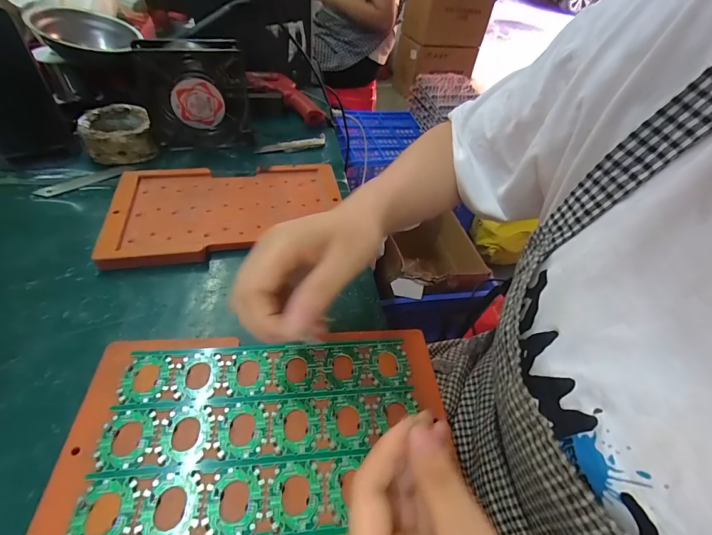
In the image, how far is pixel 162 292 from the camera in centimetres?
31.3

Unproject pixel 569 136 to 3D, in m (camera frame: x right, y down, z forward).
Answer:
(0.138, -0.085, 0.227)

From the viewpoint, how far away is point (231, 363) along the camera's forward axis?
0.841 ft

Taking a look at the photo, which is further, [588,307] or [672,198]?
[588,307]

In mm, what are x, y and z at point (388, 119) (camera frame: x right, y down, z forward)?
(123, -566, 1342)

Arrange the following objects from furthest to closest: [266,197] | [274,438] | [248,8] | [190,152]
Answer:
[248,8] → [190,152] → [266,197] → [274,438]

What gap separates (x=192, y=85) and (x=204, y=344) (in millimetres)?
320

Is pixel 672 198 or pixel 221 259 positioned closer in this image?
pixel 672 198

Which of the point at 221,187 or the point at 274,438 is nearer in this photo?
the point at 274,438

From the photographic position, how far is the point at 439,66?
247.2cm

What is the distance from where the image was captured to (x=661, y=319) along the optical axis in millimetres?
173

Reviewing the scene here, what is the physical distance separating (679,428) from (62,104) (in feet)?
2.433

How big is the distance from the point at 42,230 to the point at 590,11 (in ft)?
1.630

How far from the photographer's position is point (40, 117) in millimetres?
413

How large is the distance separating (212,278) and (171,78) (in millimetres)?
255

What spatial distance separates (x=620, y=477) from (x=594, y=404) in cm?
3.2

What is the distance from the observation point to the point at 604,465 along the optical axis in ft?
0.554

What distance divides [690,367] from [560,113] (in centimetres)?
16.3

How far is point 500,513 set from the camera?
277mm

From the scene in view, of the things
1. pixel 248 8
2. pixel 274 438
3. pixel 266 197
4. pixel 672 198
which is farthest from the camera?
pixel 248 8

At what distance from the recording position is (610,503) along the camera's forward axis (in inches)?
6.49

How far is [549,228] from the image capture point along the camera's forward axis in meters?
0.243

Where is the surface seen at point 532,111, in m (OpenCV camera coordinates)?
(0.130, -0.115, 0.258)
